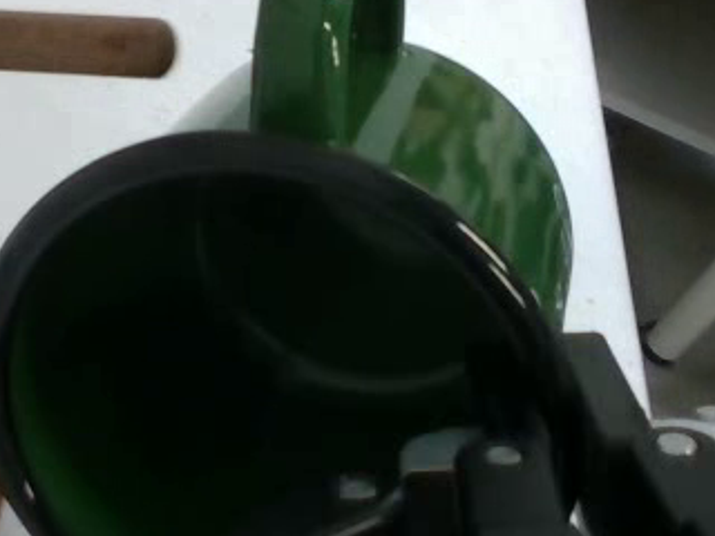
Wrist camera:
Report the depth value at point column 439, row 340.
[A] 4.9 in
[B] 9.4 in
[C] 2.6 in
B
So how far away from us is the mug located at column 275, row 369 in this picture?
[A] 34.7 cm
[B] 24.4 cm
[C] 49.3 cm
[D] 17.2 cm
B
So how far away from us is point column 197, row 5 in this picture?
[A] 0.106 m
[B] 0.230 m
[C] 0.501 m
C
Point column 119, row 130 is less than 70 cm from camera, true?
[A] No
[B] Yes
B
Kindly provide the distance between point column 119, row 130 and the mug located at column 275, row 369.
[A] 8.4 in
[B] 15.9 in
A
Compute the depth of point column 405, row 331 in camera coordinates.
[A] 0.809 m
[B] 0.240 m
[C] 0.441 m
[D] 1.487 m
B
